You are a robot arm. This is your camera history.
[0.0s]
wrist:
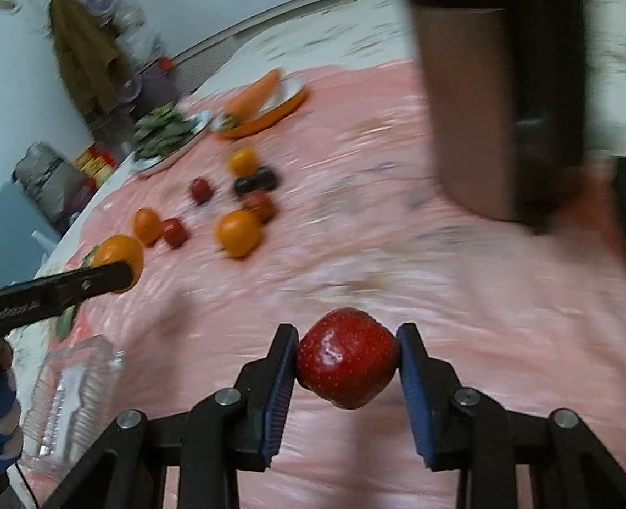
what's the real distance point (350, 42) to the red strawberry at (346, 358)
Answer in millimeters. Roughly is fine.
About 736 mm
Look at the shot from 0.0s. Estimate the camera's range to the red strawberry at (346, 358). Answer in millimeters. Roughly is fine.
About 101 mm
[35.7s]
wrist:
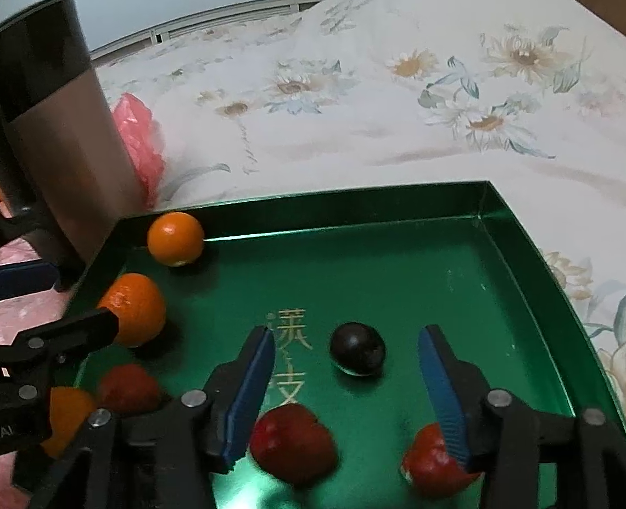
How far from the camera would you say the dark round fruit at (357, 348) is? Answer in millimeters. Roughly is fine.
About 149 mm
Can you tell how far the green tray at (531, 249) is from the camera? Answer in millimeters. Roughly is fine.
About 172 mm
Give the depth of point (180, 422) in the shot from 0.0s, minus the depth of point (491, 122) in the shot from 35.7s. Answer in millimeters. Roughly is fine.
-245 mm
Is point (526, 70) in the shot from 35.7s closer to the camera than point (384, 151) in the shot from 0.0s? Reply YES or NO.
NO
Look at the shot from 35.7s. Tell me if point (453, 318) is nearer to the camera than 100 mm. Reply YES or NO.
NO
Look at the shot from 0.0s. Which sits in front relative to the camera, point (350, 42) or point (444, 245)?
Point (444, 245)
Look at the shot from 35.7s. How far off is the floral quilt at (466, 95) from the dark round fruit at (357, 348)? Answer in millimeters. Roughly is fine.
About 383 mm
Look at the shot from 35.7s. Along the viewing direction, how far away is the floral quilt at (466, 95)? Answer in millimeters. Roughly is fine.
About 376 mm
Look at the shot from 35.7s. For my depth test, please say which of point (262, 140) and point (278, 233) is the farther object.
Point (262, 140)
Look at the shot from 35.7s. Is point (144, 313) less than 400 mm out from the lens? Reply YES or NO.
YES
